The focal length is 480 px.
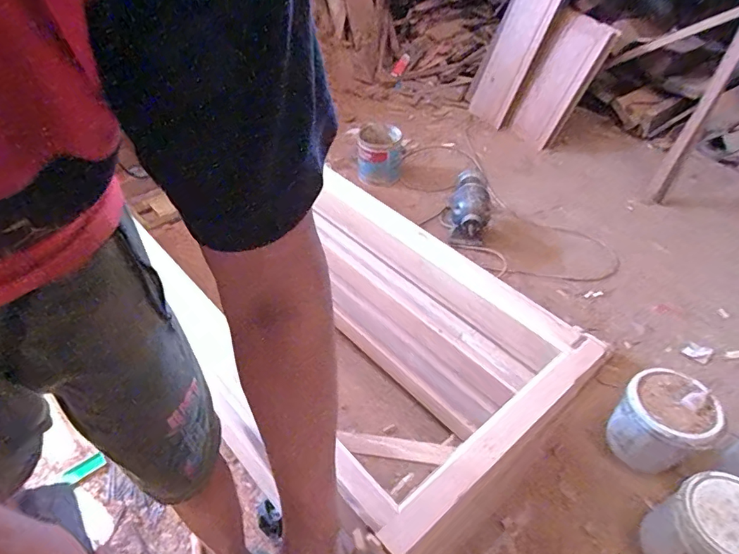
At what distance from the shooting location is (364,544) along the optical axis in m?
0.54

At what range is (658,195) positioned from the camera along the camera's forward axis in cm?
234.9

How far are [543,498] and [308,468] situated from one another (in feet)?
3.33

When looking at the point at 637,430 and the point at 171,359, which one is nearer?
the point at 171,359

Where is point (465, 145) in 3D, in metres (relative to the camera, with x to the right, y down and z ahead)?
(0.522, -0.707, 2.660)

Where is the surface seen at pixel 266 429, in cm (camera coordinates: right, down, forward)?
(-8.3, 12.2, 37.1)

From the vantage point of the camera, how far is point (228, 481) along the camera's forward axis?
2.428 ft

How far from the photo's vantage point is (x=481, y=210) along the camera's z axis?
1.81 meters

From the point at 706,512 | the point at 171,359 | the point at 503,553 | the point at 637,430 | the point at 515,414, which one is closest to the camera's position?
the point at 171,359

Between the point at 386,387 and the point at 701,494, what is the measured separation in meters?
0.75

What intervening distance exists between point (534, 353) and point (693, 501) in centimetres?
48.1

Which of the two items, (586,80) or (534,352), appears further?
(586,80)

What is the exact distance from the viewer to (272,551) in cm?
100.6

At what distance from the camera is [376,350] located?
1.29m

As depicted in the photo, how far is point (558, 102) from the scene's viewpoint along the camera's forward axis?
2.65m

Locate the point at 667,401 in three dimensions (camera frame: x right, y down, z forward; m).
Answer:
(0.730, 0.311, 1.169)

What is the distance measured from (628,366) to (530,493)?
0.57 m

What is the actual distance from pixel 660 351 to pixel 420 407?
896 millimetres

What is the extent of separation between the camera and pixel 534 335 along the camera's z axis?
0.84 meters

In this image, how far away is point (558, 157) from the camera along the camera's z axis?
2621mm

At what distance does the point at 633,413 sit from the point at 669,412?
0.251 ft

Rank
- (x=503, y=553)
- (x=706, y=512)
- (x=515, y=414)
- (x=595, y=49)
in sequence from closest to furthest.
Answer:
(x=515, y=414), (x=706, y=512), (x=503, y=553), (x=595, y=49)
